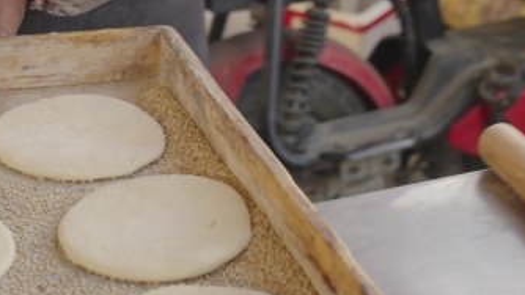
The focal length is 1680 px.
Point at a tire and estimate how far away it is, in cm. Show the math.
Position in the image: (323, 109)
Edges: (261, 71), (359, 192)
Apparent size = √((359 - 261)² + (192 - 71)²) = 156 px
Physical size ≈ 25.5 cm
Distance = focal length × physical size / apparent size = 1680 × 25.5 / 156 = 274.6 cm
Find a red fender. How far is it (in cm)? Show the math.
Position in the image: (330, 58)
Edges: (211, 55), (385, 82)
Apparent size = √((385 - 211)² + (82 - 55)²) = 176 px
Physical size ≈ 28.6 cm
Distance = focal length × physical size / apparent size = 1680 × 28.6 / 176 = 273.0 cm
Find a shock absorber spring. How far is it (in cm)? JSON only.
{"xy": [302, 76], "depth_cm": 263.1}
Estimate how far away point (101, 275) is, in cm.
169.2
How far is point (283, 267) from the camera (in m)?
1.680
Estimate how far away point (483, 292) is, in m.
1.671
